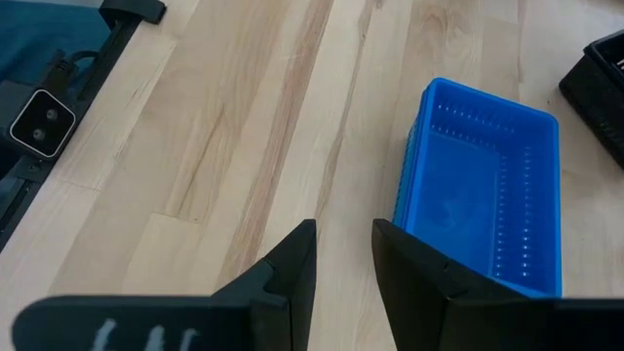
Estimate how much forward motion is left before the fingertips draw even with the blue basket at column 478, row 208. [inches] 6.7
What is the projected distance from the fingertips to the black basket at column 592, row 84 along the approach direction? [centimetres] 24.5
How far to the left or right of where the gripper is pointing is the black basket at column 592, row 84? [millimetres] 280 right
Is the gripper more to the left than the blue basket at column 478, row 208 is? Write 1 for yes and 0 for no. 1
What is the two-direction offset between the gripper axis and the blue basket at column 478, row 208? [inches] 5.7 right and 3.0 down
